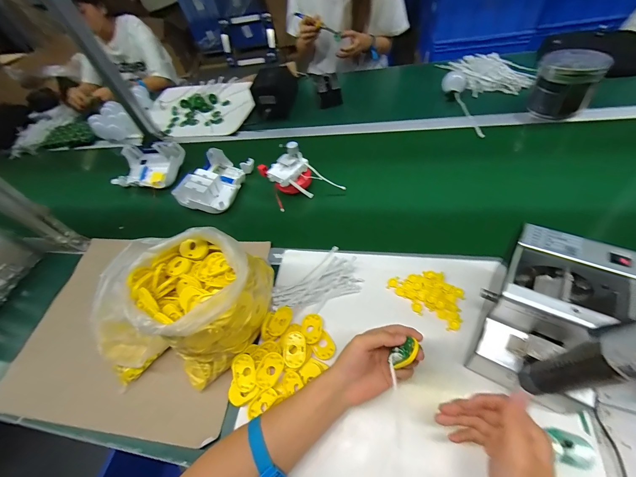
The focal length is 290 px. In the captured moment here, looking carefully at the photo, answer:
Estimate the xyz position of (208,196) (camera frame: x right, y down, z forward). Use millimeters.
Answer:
(-284, -109, 760)

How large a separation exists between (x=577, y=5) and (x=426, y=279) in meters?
1.96

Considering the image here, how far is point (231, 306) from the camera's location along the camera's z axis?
0.39m

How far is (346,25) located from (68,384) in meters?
1.44

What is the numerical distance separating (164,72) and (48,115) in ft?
1.76

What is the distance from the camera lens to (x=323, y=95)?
900mm

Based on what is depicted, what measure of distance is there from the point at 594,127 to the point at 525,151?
14.5 centimetres

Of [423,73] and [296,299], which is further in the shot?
[423,73]

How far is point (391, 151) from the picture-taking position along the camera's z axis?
32.62 inches

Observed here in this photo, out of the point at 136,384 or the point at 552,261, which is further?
the point at 136,384

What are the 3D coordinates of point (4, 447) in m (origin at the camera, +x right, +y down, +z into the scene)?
(-1.122, 0.749, 1.050)

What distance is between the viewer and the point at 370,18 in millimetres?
1086

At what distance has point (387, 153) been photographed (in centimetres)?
83.0

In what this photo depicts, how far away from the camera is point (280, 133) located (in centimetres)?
93.8

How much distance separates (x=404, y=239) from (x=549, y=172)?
41.5 cm

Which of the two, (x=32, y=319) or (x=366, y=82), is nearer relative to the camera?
(x=32, y=319)

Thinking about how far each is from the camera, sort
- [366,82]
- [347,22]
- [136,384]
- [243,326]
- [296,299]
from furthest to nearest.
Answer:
[366,82], [347,22], [136,384], [296,299], [243,326]

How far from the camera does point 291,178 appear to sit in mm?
686

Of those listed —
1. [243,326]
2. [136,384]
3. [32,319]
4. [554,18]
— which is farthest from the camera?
[554,18]

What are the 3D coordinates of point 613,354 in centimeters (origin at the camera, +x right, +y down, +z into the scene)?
(22.4, 8.8, 22.2)

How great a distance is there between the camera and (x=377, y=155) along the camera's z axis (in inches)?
32.92

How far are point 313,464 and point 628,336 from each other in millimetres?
381

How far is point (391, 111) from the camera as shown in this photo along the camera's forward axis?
125.6 centimetres
